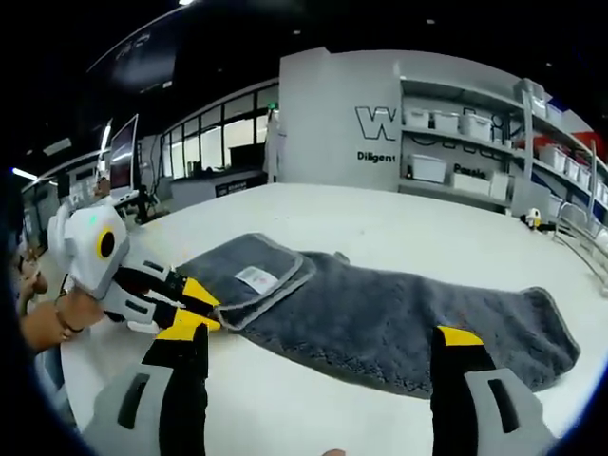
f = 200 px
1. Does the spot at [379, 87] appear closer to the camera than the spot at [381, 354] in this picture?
No
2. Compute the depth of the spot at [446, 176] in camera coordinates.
Around 2.01 m
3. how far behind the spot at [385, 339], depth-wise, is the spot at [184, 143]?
Around 4.17 m
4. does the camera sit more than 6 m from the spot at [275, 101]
No
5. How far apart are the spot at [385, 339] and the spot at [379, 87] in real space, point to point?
Around 2.80 m
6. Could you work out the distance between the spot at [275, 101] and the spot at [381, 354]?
Around 3.93 m
